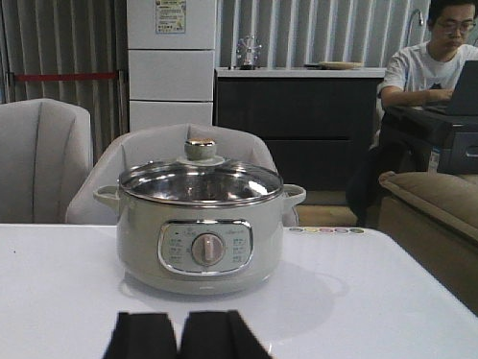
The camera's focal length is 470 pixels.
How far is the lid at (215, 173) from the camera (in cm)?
68.8
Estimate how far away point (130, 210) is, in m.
0.627
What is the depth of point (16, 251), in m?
0.795
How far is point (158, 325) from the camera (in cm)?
11.3
